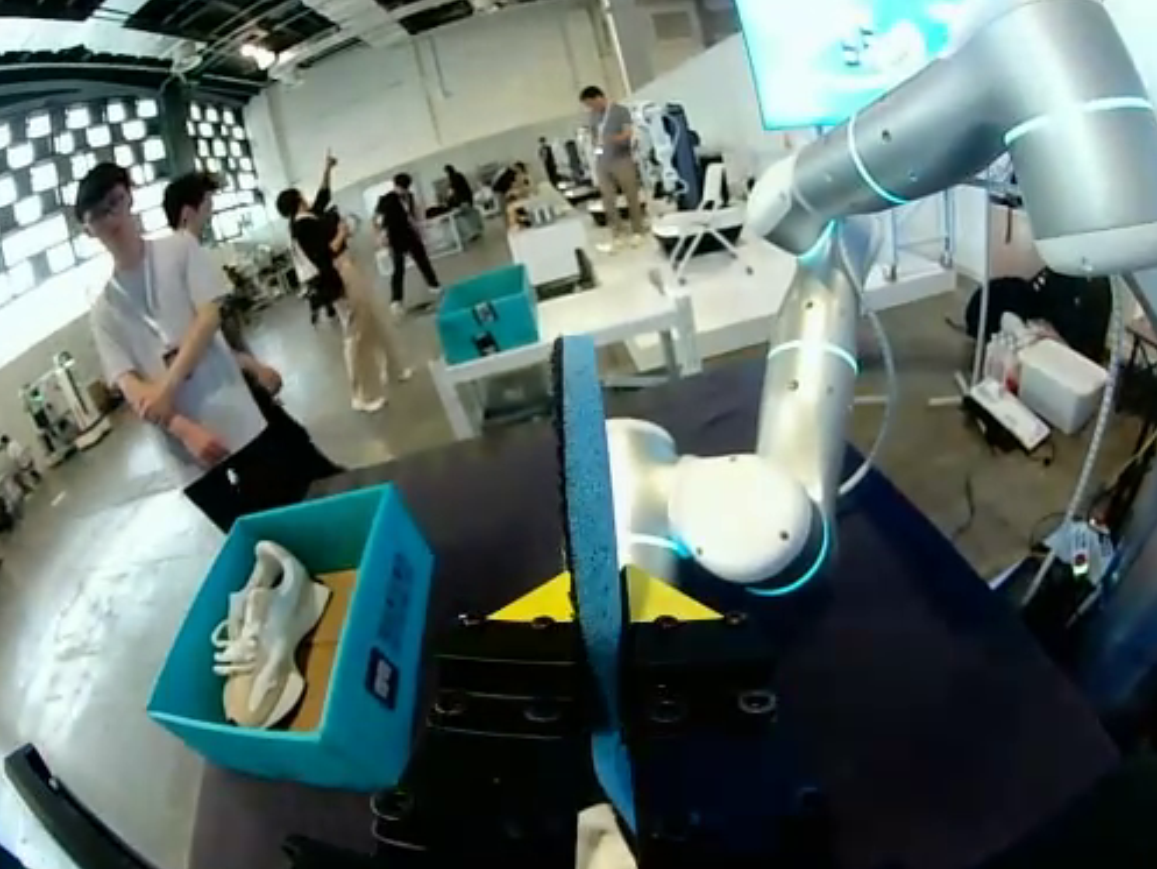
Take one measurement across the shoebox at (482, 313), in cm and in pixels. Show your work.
Physical size ≈ 29.1 cm
Edges: (438, 326), (535, 300)
Size in pixels = √((535 − 438)² + (326 − 300)²) = 100 px
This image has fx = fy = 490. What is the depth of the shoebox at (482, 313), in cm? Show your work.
Distance from the camera = focal length × physical size ÷ size in pixels = 490 × 29.1 ÷ 100 = 142.6 cm
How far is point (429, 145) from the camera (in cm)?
701.2
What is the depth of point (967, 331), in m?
2.26
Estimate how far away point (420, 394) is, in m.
3.35
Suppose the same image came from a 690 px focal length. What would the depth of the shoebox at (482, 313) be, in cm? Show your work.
Distance from the camera = focal length × physical size ÷ size in pixels = 690 × 29.1 ÷ 100 = 200.8 cm
